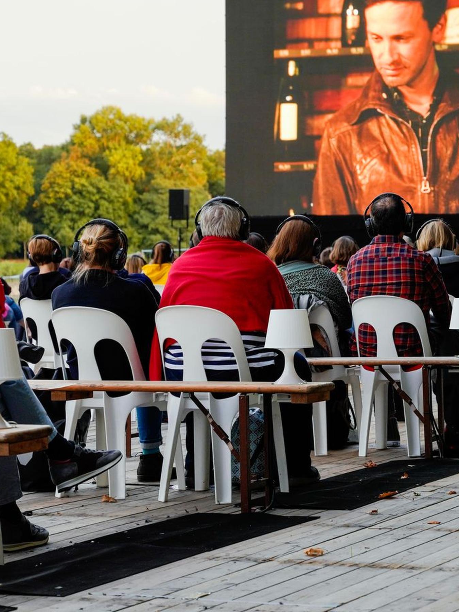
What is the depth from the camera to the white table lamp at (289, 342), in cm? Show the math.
Edges: (288, 309), (288, 384)
Actual span across the line of sight ≈ 29.6 cm
Span in pixels = 384 − 309 = 75 px
Focal length ≈ 1350 px
Depth = focal length × actual span / span in pixels = 1350 × 29.6 / 75 = 532.8 cm
